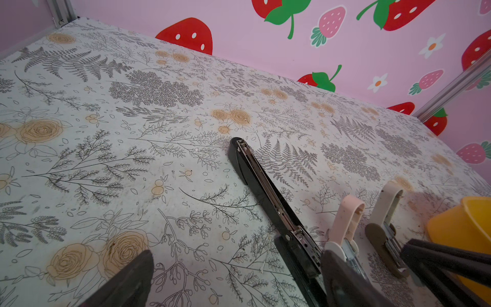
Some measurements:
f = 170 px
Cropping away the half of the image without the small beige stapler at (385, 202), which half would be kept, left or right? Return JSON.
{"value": "right"}
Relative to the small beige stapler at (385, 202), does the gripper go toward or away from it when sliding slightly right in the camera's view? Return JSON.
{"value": "toward"}
